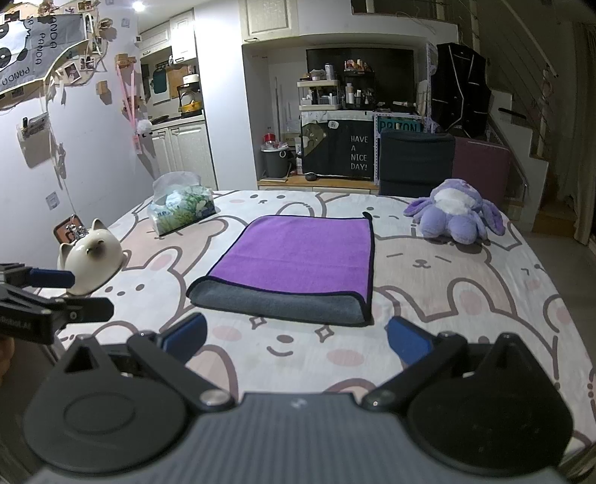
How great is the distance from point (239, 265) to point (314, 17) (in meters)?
2.02

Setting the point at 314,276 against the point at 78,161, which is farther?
the point at 78,161

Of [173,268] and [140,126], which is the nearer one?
[173,268]

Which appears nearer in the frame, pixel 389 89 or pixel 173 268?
pixel 173 268

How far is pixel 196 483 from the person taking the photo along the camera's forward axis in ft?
0.10

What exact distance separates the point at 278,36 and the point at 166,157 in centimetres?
164.5

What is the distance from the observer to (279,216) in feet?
2.28

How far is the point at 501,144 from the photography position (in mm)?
1680

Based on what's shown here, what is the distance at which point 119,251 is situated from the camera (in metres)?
0.56

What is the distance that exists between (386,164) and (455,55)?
119.2 cm

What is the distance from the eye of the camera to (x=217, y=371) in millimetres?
332

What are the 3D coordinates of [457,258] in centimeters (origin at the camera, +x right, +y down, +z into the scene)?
(32.1, 3.0, 50.0)

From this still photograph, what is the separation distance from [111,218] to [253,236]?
0.88 metres

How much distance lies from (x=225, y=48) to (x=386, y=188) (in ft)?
5.80

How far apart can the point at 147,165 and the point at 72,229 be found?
3.010 ft

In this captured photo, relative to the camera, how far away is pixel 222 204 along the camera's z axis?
0.81 metres

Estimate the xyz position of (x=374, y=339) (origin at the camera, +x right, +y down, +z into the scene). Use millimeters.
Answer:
(106, 135, 362)

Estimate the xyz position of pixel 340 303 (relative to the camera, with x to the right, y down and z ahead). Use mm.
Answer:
(62, 91, 405)

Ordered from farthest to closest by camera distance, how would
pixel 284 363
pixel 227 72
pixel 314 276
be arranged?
pixel 227 72 → pixel 314 276 → pixel 284 363

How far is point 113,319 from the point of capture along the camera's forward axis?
0.42m

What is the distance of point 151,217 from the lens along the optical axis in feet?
2.16

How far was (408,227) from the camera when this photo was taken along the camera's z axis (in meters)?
0.62

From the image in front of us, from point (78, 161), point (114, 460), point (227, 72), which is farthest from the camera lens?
point (227, 72)
